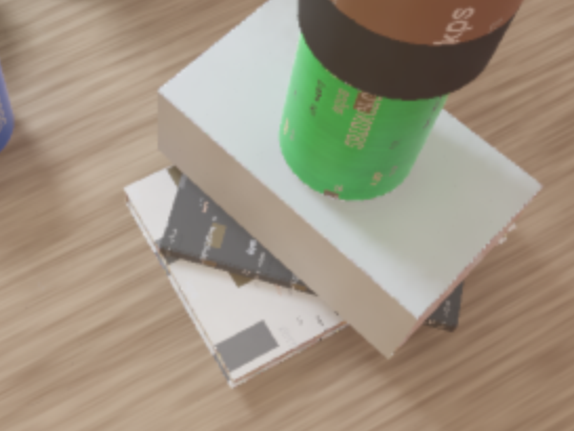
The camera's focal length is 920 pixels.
From the camera's viewpoint, the closer of the point at (476, 366) and the point at (343, 202) is the point at (343, 202).
The estimated depth of the box near (312, 230) from the camera is nineteen inches.
The point at (268, 345) is at a depth of twenty-one inches.
Relative to the camera, the point at (251, 291) sits at a depth of twenty-two inches.
The depth at the point at (314, 339) is twenty-two inches.
In camera coordinates, the point at (211, 238) has a depth of twenty-two inches.
The camera is separated from the point at (535, 379) by twenty-three inches.
